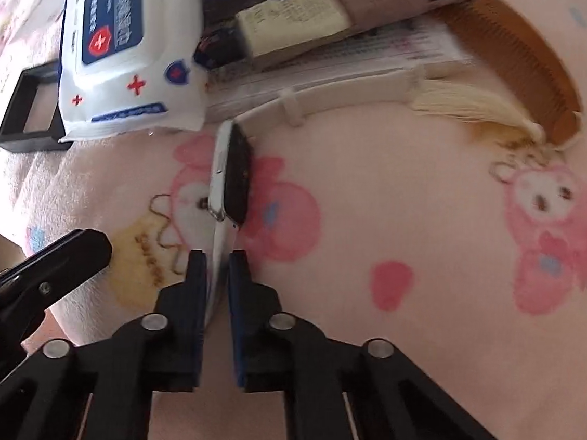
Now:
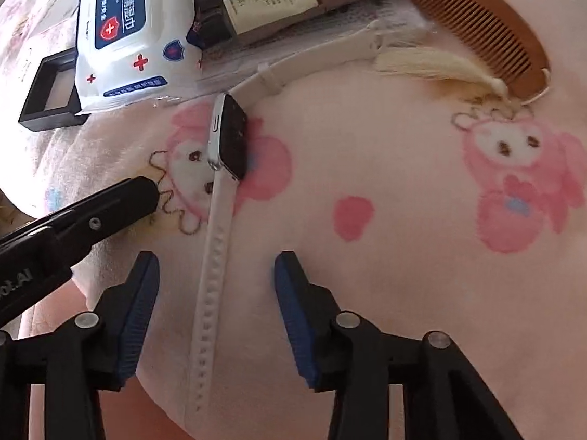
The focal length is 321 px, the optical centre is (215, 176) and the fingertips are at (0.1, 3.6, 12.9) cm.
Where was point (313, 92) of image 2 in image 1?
[341, 131]
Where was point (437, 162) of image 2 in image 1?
[478, 220]
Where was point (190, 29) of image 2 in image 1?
[196, 47]
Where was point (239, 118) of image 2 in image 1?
[244, 154]
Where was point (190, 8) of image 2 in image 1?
[198, 22]
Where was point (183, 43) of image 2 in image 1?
[188, 64]
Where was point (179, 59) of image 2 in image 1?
[184, 83]
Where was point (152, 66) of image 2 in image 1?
[151, 90]
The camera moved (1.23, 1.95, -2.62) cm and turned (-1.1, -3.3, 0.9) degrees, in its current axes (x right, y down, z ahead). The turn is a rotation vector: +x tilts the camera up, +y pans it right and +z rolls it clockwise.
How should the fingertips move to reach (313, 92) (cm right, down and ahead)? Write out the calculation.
In image 1: (341, 131)
Lens distortion: small
Without the rotation = (341, 131) rotated by (1.1, 3.3, -0.9) degrees = (362, 121)
Disparity in x = 362 - 313 = 49 px
Pixels from centre = 362 - 215 = 147 px
Depth = (focal length * move right - pixels from centre * move ahead) / disparity = (321 * 1.23 - 147 * (-2.62)) / 49 = (394.83 - (-385.14)) / 49 = 779.97 / 49 = 15.9 cm
Right of the camera ~ 5.2 cm
Down from the camera ~ -4.4 cm
From the fingertips = (right, down, depth) - fingertips = (5.2, -4.4, 15.9) - (0.1, 3.6, 12.9) = (5.1, -8.0, 3.0) cm
Would closing now pinch that exact spot? no
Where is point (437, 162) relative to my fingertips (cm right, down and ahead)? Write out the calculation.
In image 1: (478, 220)
Lens distortion: too large to triangulate
Depth by eye ~ 11.2 cm
Right of the camera ~ 9.4 cm
Down from the camera ~ -0.6 cm
From the fingertips = (right, down, depth) - fingertips = (9.4, -0.6, 11.2) - (0.1, 3.6, 12.9) = (9.3, -4.2, -1.7) cm
Would closing now pinch that exact spot? no
